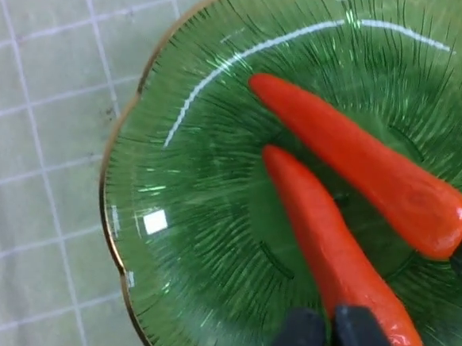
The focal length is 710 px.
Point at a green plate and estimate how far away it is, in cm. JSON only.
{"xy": [398, 47], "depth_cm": 39.6}
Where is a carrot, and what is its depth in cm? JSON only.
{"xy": [352, 285], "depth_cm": 35.2}
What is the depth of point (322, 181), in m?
0.40
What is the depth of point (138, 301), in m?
0.36
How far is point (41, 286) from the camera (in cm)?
40.2
